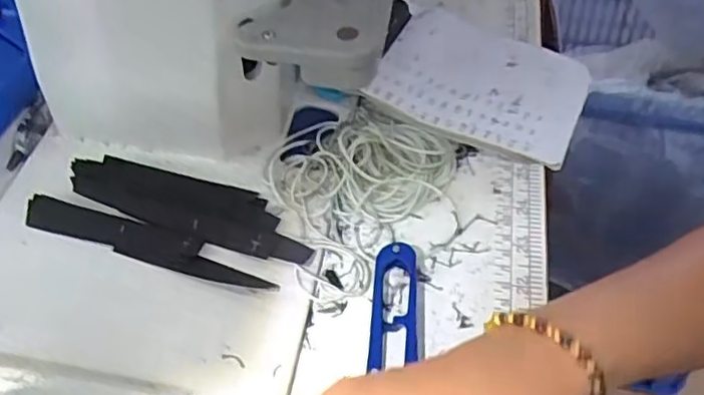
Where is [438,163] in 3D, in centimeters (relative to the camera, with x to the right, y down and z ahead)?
(5.0, -2.0, 37.6)

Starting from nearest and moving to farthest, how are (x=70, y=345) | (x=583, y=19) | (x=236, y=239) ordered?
1. (x=70, y=345)
2. (x=236, y=239)
3. (x=583, y=19)

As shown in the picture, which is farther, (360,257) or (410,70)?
(410,70)

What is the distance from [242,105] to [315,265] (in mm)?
99

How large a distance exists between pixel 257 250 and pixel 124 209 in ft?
0.255

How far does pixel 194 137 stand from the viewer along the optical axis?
1.228ft

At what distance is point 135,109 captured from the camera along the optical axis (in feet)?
1.200

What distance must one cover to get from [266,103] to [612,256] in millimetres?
515

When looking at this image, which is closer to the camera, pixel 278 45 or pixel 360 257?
pixel 278 45

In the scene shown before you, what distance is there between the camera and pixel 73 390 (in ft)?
0.926

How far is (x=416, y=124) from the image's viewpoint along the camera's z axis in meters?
0.396

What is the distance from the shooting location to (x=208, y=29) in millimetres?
324

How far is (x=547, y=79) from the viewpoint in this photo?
0.422 meters

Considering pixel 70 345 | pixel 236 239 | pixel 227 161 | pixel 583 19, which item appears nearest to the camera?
pixel 70 345

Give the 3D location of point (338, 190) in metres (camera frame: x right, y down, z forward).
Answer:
(-0.008, -0.004, 0.369)

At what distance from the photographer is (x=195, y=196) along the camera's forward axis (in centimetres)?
35.7

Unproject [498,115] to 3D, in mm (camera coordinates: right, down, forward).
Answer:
(91, -51, 400)

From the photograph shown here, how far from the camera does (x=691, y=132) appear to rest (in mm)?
641

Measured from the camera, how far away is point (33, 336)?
1.001ft

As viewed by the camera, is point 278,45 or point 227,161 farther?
point 227,161

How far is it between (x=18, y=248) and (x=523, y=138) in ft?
0.945

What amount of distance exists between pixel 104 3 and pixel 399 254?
7.67 inches

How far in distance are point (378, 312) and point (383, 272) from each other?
2.2cm
